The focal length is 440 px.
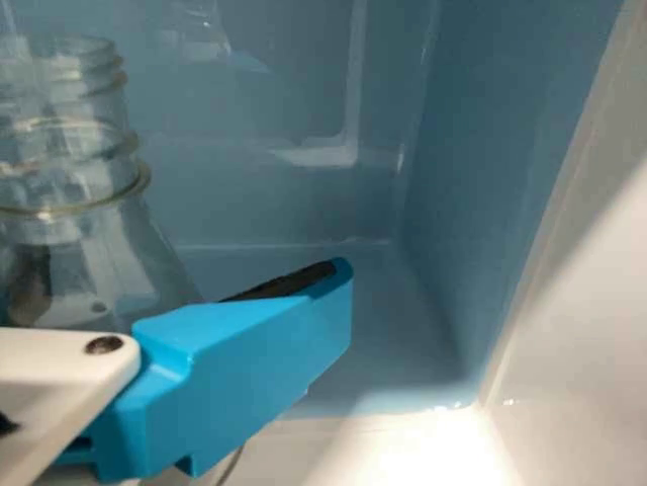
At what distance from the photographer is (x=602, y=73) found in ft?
0.42
